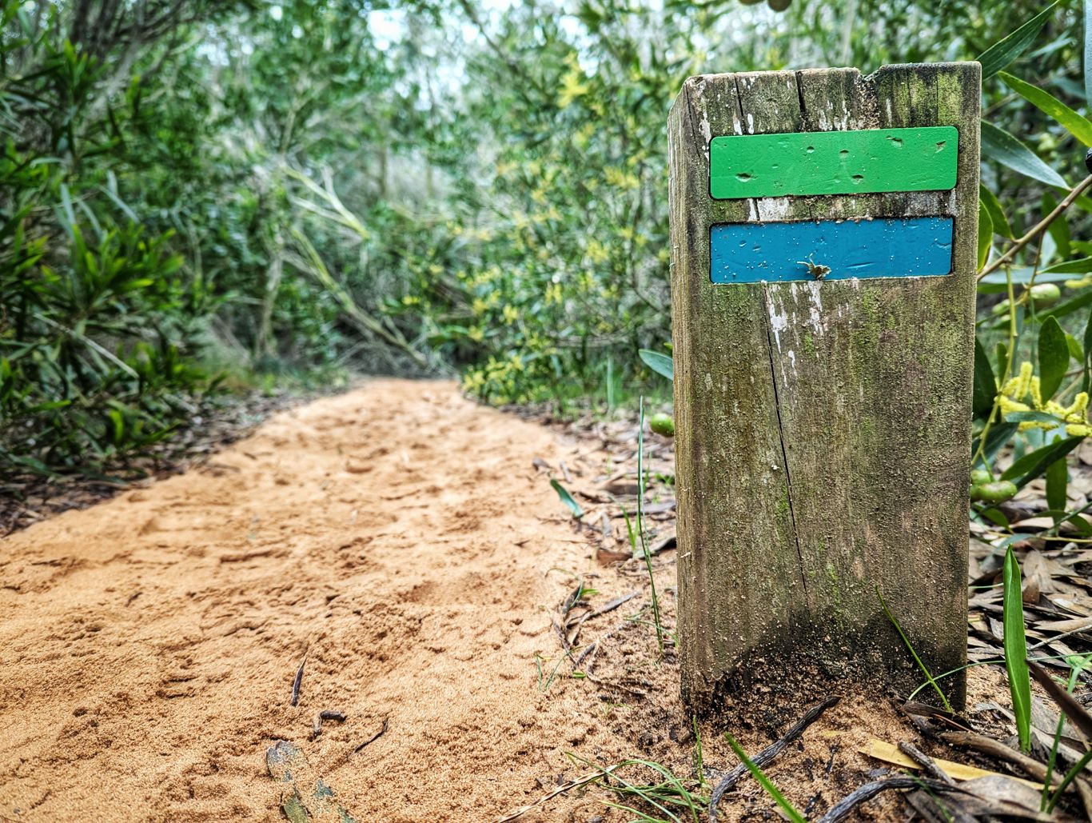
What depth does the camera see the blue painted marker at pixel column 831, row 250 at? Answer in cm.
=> 29.8
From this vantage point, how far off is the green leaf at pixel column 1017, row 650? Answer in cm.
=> 28.2
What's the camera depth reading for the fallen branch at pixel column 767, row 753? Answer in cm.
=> 30.3
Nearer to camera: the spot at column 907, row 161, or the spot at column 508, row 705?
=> spot at column 907, row 161
